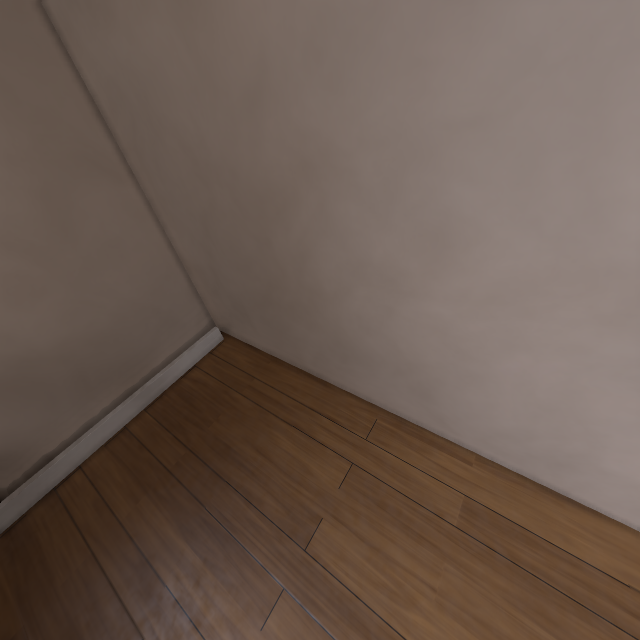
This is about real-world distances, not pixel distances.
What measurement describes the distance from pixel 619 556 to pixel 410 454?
0.736 meters

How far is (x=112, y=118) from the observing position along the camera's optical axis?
4.183ft

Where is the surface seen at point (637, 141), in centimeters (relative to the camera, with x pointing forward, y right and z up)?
(47.5, 53.4, 30.0)

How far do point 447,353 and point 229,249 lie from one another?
1095 millimetres

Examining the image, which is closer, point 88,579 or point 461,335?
point 461,335

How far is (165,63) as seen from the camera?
3.025ft

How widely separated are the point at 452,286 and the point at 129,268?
1.652 m

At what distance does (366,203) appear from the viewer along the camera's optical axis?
82.8 centimetres

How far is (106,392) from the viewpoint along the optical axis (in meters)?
1.676

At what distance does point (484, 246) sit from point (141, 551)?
1.737m

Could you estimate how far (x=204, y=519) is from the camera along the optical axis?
1.262m

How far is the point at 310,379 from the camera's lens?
1.741m

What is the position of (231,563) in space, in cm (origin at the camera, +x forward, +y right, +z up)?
(113.2, -35.5, -97.6)

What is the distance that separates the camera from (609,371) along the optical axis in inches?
28.94

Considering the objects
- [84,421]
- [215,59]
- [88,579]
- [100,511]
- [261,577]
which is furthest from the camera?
[84,421]

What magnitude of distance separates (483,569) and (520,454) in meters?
0.433

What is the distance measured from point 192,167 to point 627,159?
1312mm

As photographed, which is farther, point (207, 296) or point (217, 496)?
point (207, 296)

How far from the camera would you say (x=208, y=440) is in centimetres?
154.0

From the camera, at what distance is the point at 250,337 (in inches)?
77.05

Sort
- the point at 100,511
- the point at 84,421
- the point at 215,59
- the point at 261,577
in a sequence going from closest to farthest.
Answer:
the point at 215,59
the point at 261,577
the point at 100,511
the point at 84,421

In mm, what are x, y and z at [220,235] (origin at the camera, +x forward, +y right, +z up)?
(1372, -483, 410)
